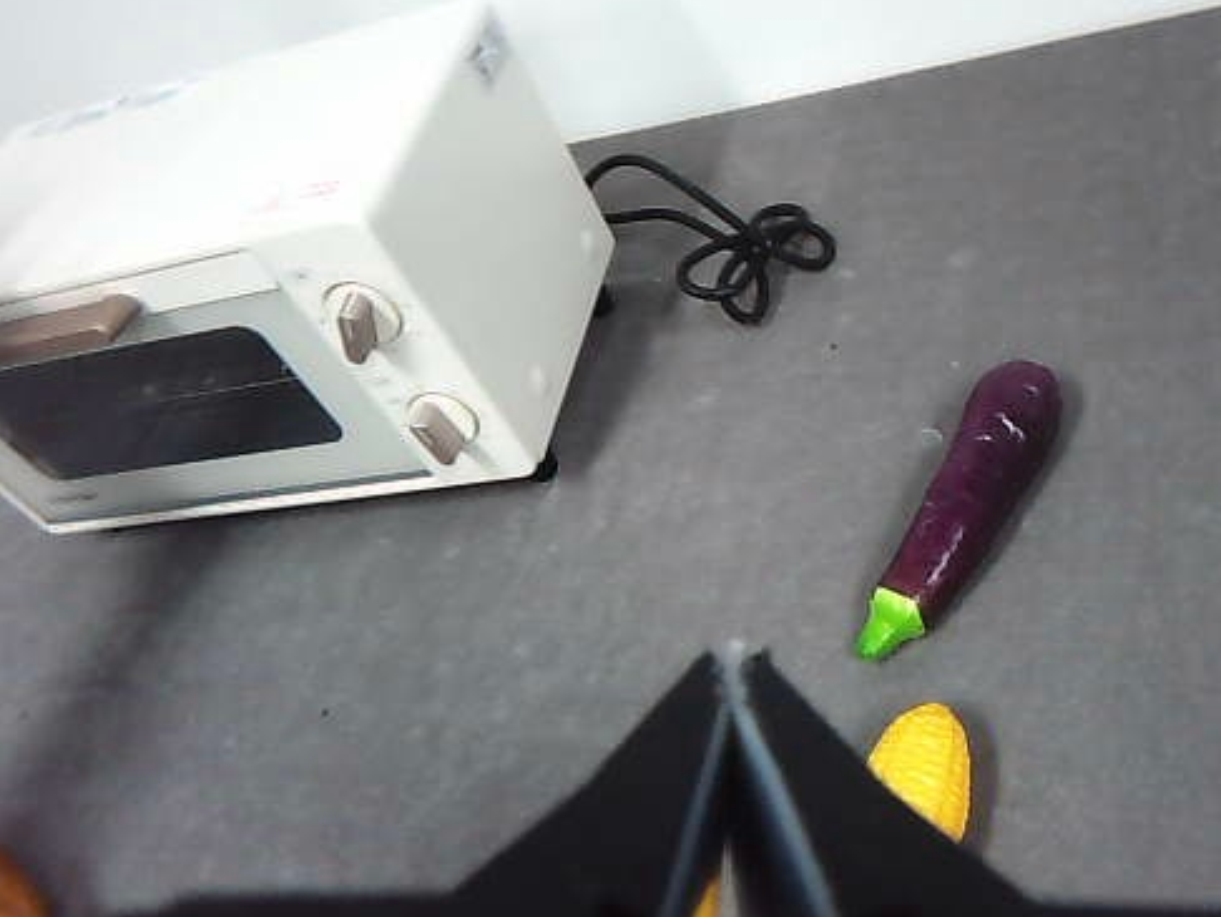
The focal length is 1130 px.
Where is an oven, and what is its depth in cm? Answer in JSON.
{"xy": [272, 275], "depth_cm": 52.6}
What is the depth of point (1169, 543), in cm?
49.3
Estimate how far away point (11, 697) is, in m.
0.675
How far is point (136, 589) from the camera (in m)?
0.705
